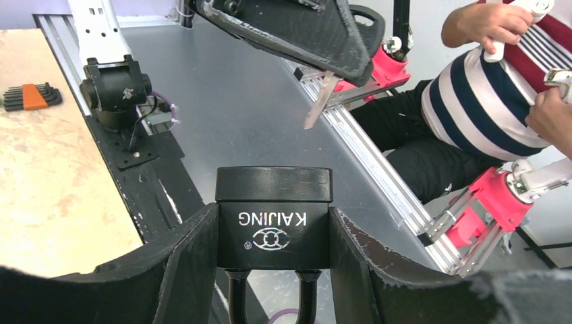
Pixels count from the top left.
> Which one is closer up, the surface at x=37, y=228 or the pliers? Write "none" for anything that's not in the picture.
none
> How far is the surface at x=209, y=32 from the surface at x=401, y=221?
68.3 cm
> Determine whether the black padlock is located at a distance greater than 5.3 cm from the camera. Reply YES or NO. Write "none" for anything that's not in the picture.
YES
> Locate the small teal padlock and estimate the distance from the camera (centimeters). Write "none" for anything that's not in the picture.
none
